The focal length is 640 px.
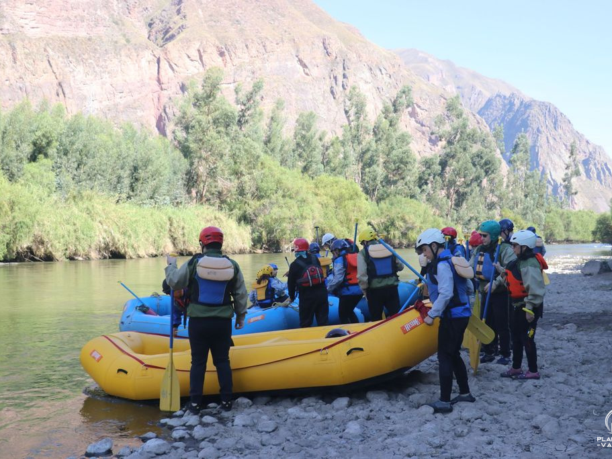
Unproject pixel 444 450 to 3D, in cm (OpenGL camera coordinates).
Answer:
(105, -168, -480)

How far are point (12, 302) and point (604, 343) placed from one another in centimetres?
1364

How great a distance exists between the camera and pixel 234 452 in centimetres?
518

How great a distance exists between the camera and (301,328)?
7.89 metres

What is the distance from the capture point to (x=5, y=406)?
7.06 meters

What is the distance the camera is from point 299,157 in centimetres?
7022

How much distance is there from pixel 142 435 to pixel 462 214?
2876 inches

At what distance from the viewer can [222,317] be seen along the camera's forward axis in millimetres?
6031

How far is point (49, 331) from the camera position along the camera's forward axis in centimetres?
1189

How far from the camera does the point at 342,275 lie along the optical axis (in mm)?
8577

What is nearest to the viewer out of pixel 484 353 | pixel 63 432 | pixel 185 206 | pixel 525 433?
pixel 525 433

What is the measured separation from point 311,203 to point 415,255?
9.79 m

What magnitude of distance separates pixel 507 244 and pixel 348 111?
71.7 m

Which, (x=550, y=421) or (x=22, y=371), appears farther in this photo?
(x=22, y=371)

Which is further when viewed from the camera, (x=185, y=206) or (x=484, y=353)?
(x=185, y=206)

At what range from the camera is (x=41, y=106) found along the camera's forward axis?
58.3 metres

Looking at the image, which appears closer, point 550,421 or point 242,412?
point 550,421

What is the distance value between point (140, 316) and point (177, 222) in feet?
95.3

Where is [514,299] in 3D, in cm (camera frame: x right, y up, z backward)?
(216, -72, -653)

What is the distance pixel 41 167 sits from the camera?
38970 mm

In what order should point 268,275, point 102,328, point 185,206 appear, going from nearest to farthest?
point 268,275, point 102,328, point 185,206

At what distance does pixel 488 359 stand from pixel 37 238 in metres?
26.7

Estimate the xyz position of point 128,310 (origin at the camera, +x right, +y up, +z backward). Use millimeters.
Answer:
(-2880, -1320, -10389)
